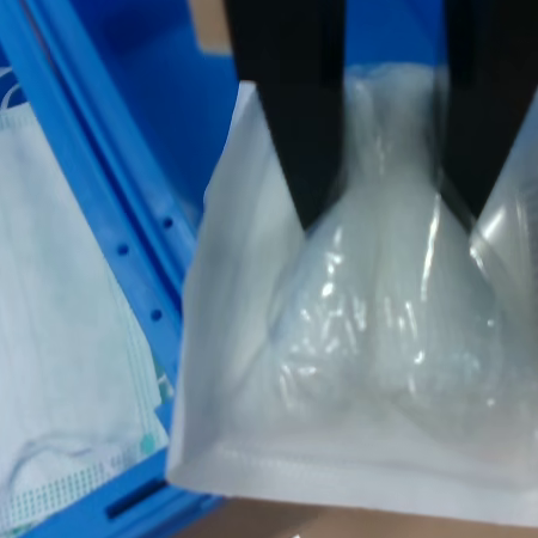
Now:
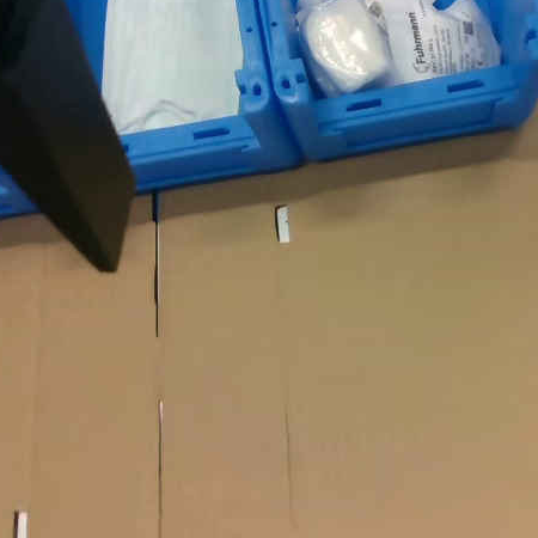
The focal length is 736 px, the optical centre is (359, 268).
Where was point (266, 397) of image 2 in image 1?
out of view
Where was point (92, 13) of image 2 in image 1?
out of view
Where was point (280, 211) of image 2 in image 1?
out of view
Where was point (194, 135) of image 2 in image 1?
[107, 513]
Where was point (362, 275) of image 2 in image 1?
out of view
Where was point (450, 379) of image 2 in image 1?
out of view
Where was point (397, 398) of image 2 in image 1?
out of view
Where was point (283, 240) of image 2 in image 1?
out of view
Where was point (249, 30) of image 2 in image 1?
[156, 316]
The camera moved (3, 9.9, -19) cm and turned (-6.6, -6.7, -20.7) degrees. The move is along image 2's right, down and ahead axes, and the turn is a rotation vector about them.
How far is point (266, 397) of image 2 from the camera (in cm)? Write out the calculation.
Same point in image 1: out of view, so can't triangulate
Depth ~ 42.9 cm
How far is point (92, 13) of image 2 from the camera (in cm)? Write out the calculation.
Same point in image 1: out of view, so can't triangulate
Depth ~ 52.5 cm
